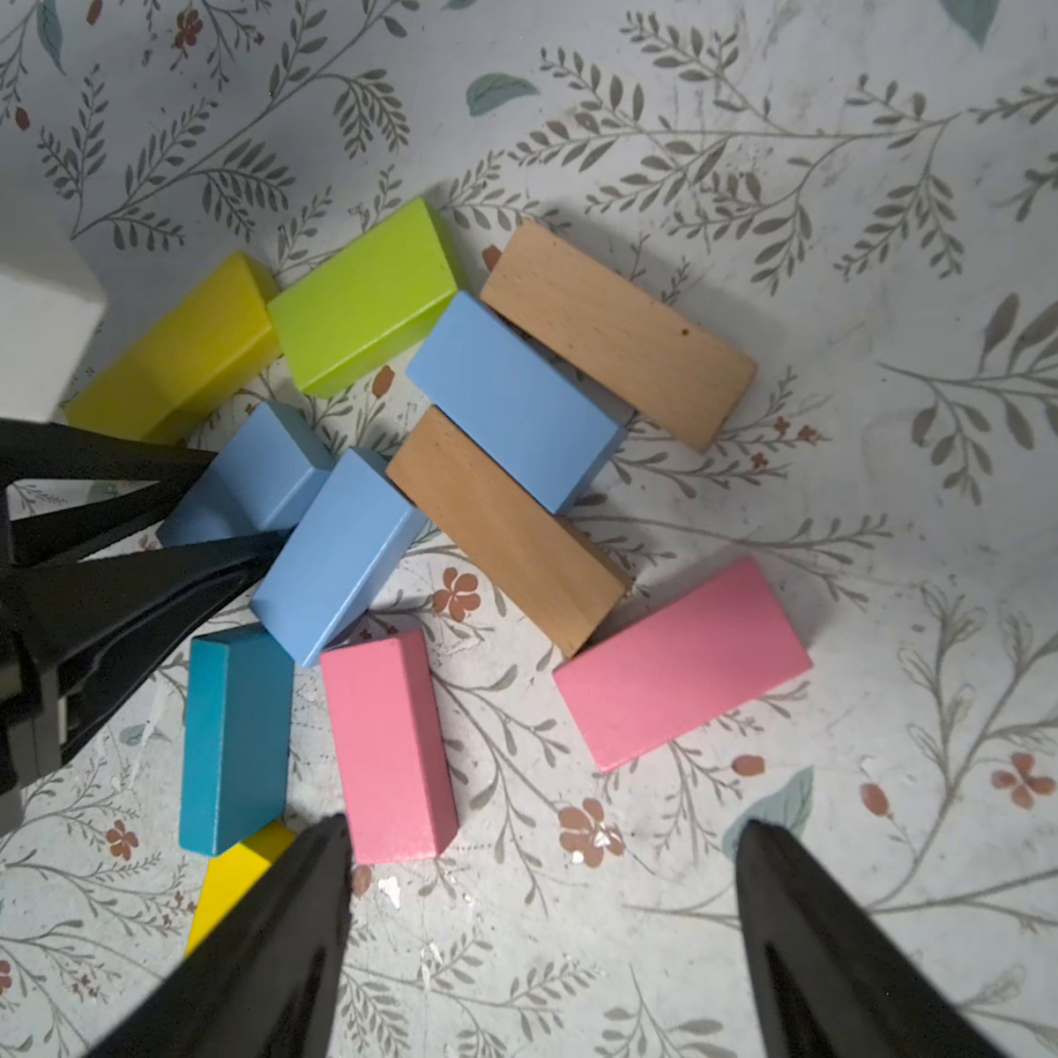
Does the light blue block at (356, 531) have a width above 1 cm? yes
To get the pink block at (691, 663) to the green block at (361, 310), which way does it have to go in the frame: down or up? up
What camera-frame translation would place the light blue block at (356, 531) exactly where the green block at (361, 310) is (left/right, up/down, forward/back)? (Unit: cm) 0.2 cm right, 6.2 cm up, 0.0 cm forward
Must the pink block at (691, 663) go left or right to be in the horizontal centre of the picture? left
